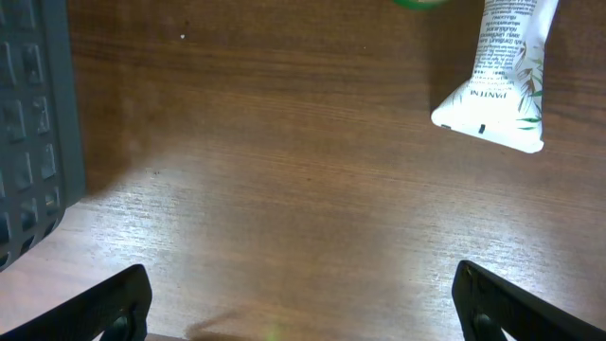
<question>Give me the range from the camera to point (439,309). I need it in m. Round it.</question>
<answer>0.31</answer>
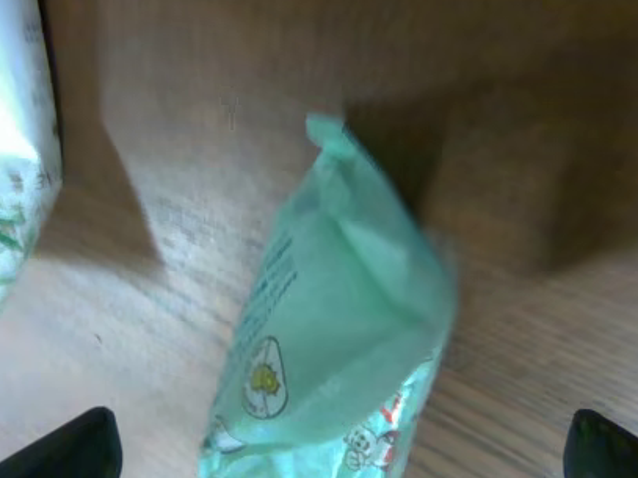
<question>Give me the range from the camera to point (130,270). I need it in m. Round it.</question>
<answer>0.20</answer>
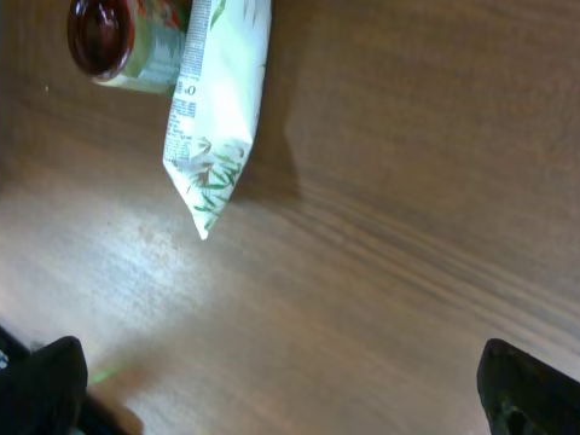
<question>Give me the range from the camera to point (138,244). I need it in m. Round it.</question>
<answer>0.38</answer>
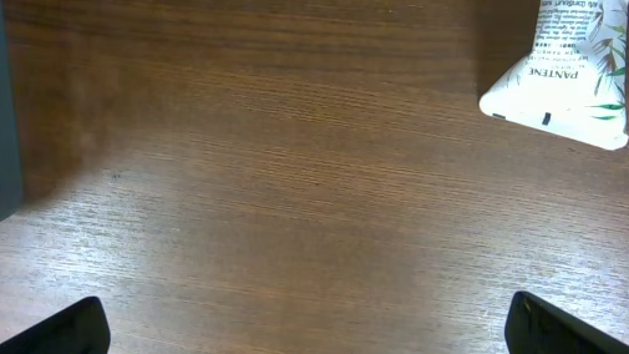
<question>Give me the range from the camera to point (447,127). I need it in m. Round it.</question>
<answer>0.26</answer>
